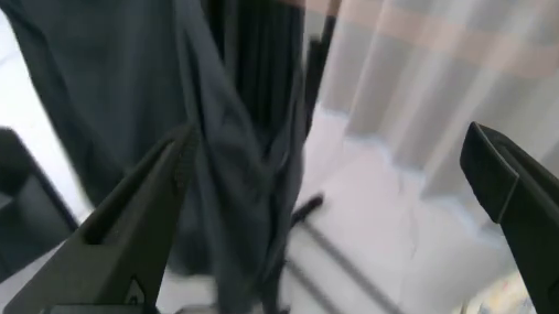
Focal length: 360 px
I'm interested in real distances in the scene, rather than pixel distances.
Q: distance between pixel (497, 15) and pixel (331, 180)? 0.82 meters.
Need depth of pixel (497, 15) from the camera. 0.95 meters.
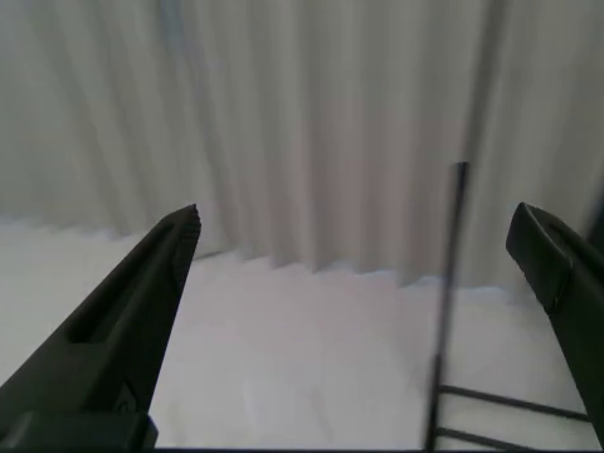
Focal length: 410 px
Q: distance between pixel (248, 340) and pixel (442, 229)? 0.83 meters.
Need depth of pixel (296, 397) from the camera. 1.25 meters.
